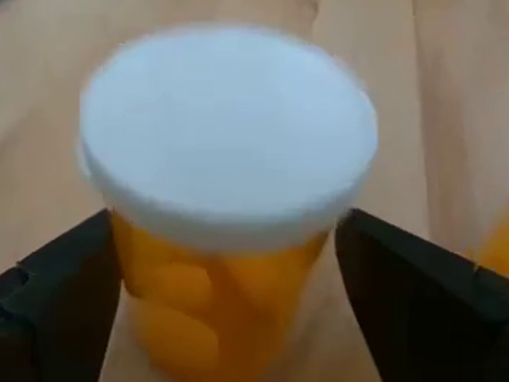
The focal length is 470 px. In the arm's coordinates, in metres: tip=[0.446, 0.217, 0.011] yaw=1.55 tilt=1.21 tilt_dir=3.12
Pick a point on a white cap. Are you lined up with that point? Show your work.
White cap: at (229, 132)
Going straight down, the gripper lands at: (238, 225)
Offset right in the picture ~ -0.006 m
Offset up in the picture ~ -0.014 m (measured parallel to the ground, though from here the point appears above the landing spot)
Picture right, in the arm's axes = (cos(yaw), sin(yaw)) = (cos(1.55), sin(1.55)) = (0.021, 1.000)
Picture up, in the arm's axes = (-sin(yaw), cos(yaw)) = (-1.000, 0.021)
Move = offset right * picture right + offset up * picture up = -0.006 * (0.021, 1.000) + (-0.014) * (-1.000, 0.021) = (0.014, -0.006) m
New position = tip + move = (0.446, 0.217) + (0.014, -0.006) = (0.460, 0.211) m
Length of the move = sqrt(0.014**2 + (-0.006)**2) = 0.015 m
Lined up (within 0.02 m)? 0.015 < 0.02, so yes
